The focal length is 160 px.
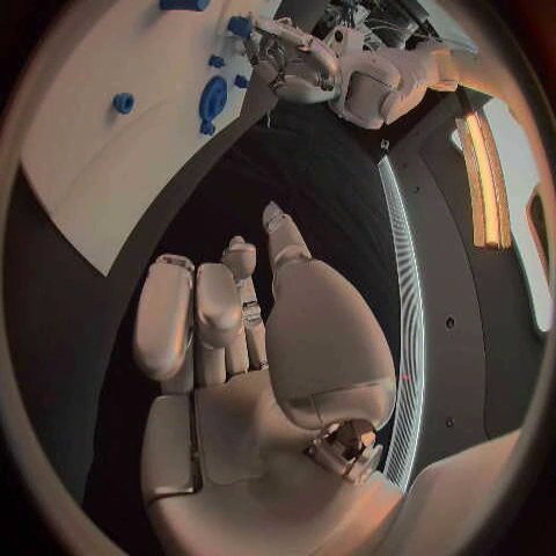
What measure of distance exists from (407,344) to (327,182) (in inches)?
50.14

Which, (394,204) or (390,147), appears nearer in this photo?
(394,204)

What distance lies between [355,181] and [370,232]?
556 millimetres

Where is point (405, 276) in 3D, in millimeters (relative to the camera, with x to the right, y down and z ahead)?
(1297, -16, 1203)

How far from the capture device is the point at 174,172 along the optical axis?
19.5 cm

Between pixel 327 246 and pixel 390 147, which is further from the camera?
pixel 390 147

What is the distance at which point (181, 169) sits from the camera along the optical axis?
224 millimetres

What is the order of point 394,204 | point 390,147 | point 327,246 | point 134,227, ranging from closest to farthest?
point 134,227, point 327,246, point 394,204, point 390,147

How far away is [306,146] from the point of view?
1.228 m

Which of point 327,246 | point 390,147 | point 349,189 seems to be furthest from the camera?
point 390,147

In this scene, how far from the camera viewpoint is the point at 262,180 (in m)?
0.856

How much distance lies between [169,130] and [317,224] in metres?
0.921

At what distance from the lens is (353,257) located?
101.3 cm

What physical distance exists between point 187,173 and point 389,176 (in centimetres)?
285.2

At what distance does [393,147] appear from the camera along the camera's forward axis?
199.9 centimetres

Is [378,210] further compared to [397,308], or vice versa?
[378,210]

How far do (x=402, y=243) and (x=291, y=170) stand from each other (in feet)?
4.518

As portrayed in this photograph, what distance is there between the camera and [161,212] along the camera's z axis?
8.90 inches

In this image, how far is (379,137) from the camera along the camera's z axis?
1992mm

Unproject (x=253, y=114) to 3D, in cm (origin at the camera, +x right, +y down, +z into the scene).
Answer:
(-6.6, -43.1, 40.2)

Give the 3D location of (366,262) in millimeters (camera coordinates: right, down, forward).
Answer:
(713, -98, 1069)

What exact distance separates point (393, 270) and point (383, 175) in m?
1.635

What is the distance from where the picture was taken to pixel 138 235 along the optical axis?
0.182m
